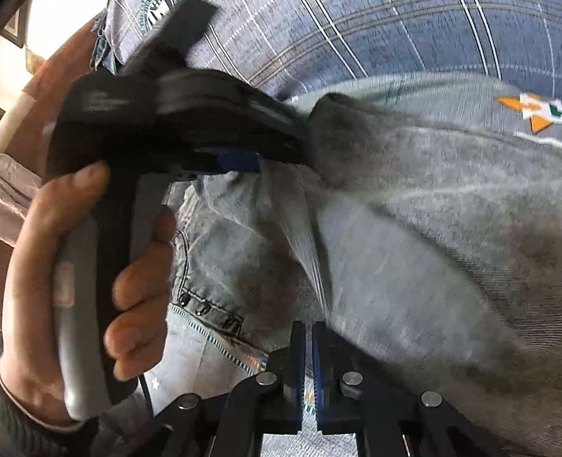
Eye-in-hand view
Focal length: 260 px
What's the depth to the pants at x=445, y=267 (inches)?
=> 4.2in
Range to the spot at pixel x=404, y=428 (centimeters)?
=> 5.2cm
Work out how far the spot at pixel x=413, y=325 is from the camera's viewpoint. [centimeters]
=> 10.4cm
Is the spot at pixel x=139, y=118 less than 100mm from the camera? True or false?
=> true
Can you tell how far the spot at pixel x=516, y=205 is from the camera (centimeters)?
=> 9.3cm
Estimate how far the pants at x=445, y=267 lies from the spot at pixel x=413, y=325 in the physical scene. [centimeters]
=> 3.3cm
